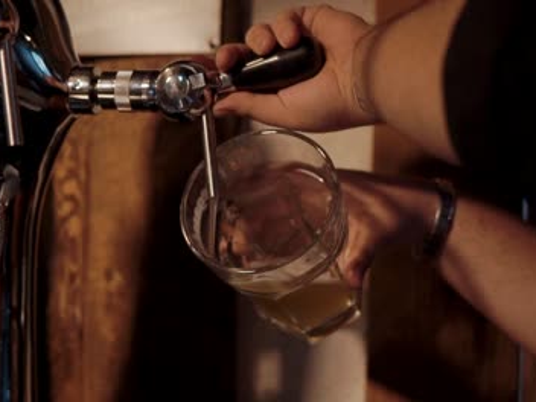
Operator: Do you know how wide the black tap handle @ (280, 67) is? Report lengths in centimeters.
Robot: Approximately 2.1 cm
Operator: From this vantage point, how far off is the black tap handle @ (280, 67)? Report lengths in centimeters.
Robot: Approximately 66.3 cm
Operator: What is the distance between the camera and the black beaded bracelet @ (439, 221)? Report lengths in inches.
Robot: Approximately 31.4 in
